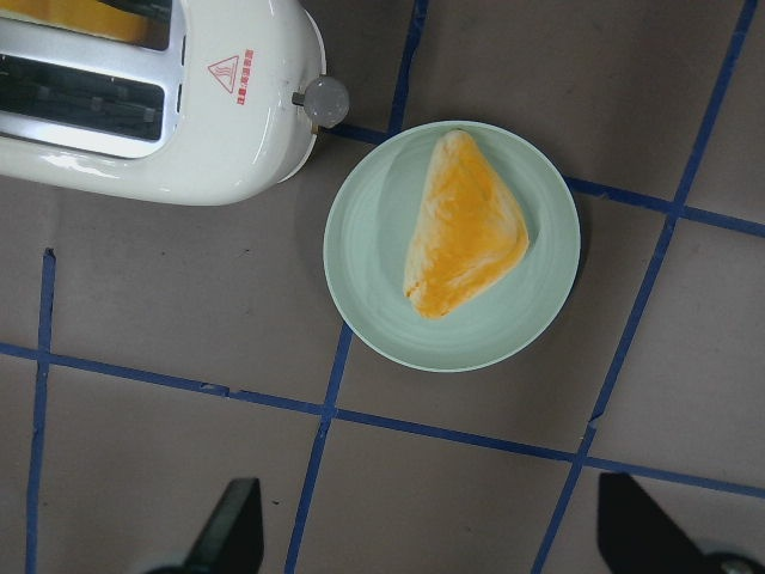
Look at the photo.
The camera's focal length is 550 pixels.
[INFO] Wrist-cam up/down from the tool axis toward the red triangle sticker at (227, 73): up
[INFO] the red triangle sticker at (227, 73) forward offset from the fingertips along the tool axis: 117 millimeters
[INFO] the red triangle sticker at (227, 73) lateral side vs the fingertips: left
